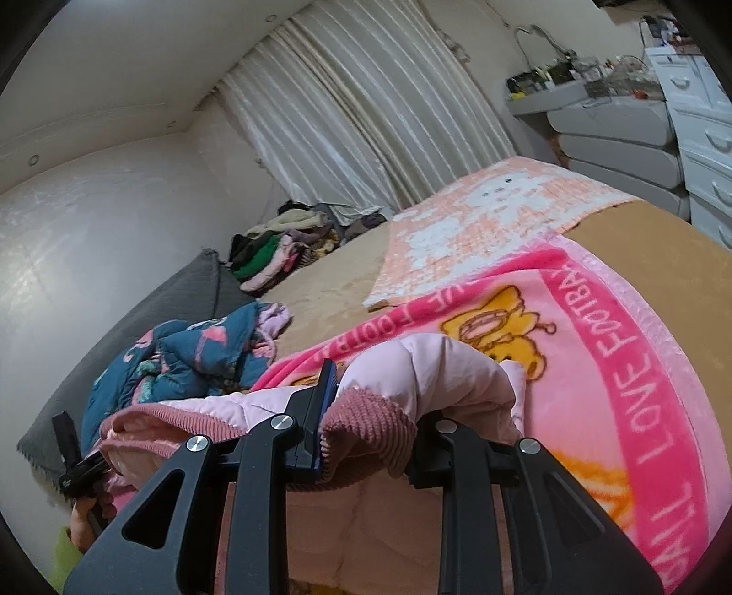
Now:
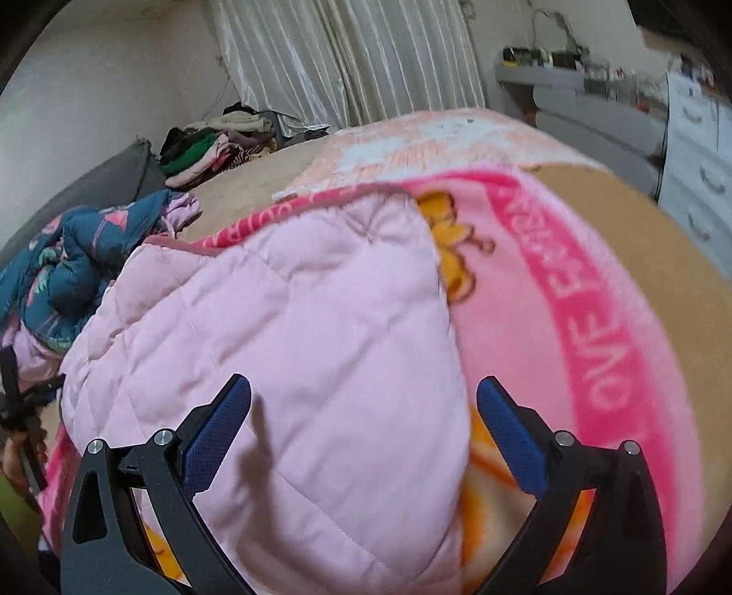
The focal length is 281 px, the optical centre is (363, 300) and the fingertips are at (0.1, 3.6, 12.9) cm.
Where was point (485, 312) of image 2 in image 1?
[554, 382]
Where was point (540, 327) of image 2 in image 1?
[593, 384]
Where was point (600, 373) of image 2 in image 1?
[637, 407]
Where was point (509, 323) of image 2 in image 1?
[572, 387]
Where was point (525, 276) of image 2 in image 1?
[580, 346]
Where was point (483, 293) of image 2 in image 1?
[552, 368]
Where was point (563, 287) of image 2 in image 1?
[609, 346]
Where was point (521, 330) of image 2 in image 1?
[580, 390]
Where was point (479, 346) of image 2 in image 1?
[551, 410]
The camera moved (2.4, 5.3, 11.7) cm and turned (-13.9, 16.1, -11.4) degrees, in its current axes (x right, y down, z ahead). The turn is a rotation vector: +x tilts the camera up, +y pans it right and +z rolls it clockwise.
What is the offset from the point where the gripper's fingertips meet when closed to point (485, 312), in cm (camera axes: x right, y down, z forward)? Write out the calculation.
In image 1: (554, 382)
Lens distortion: too large to triangulate
Depth by eye: about 23.6 cm
Right of the camera: about 10.9 cm
Down from the camera: about 1.1 cm
From the fingertips = (right, down, depth) - fingertips = (10.9, 1.1, 23.6) - (0.1, 3.6, 12.9) = (10.8, -2.5, 10.7) cm
Is that point where the fingertips would close? no
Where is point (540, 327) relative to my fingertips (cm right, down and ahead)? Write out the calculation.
In image 1: (593, 384)
Lens distortion: too large to triangulate
Depth by eye: about 20.5 cm
Right of the camera: about 15.1 cm
Down from the camera: about 2.3 cm
From the fingertips = (right, down, depth) - fingertips = (15.1, 2.3, 20.5) - (0.1, 3.6, 12.9) = (15.0, -1.3, 7.6) cm
Is that point where the fingertips would close? no
